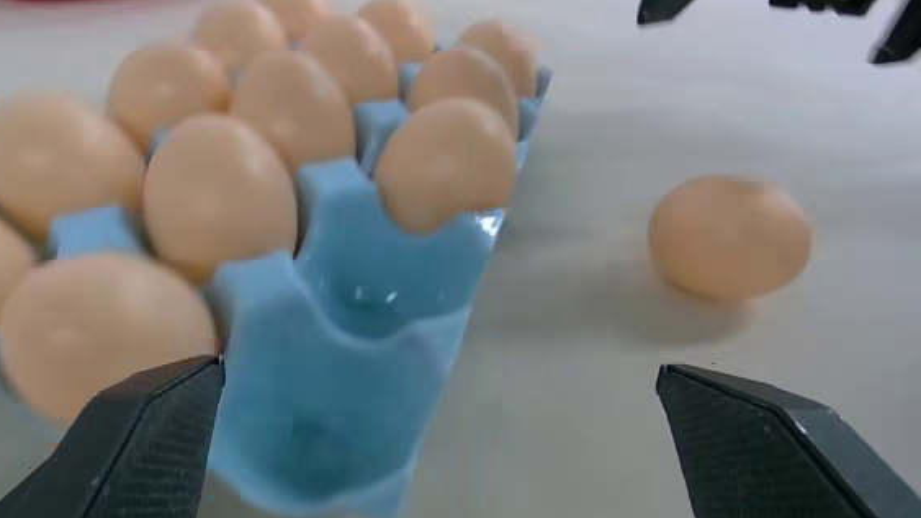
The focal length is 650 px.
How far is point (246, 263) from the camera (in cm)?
14.5
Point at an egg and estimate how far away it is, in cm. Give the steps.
Position in the image: (730, 239)
Edges: (729, 177), (729, 299)
Size in the image = 299 - 177 = 122 px
Physical size ~ 3.8 cm
Distance from the camera = focal length * physical size / size in the image = 650 * 3.8 / 122 = 20.2 cm
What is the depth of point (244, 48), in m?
0.218
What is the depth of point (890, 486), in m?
0.064
